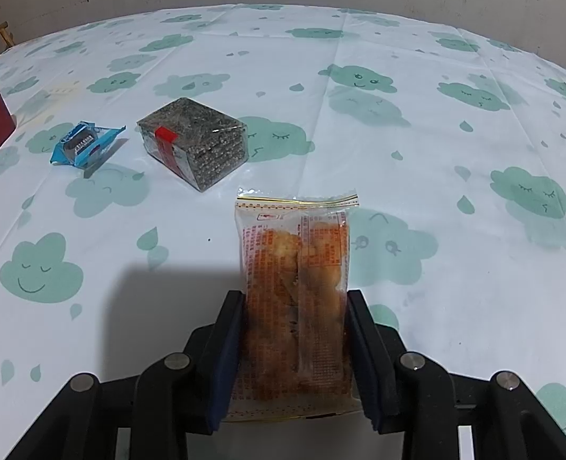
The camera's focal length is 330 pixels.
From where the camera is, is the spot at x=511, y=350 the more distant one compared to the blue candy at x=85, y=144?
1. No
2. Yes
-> 1
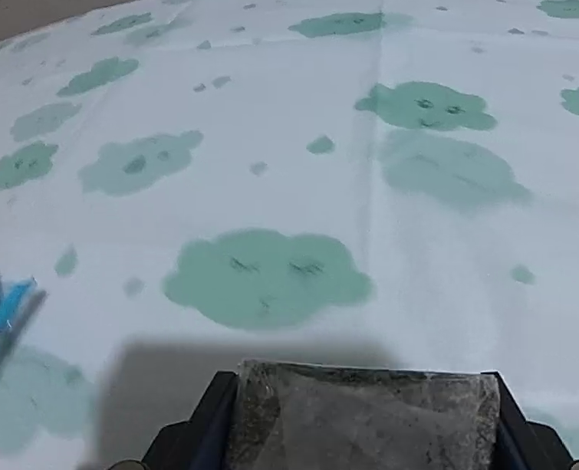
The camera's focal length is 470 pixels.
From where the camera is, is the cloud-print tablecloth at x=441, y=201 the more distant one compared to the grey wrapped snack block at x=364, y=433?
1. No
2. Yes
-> 2
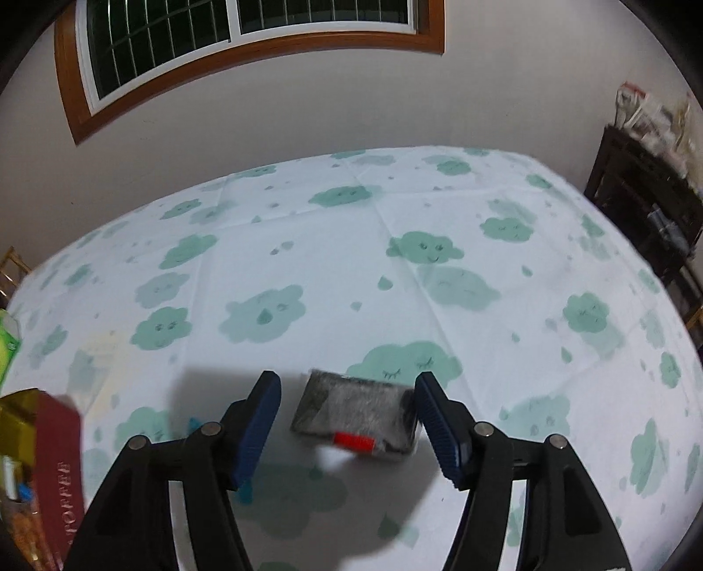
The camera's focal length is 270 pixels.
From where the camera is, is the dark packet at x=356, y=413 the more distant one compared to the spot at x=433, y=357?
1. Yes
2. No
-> 2
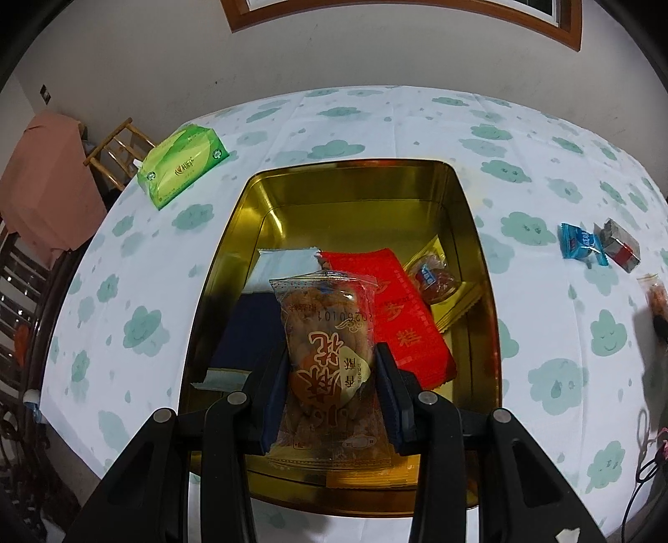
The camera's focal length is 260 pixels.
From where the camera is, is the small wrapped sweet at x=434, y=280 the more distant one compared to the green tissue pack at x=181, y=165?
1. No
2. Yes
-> 1
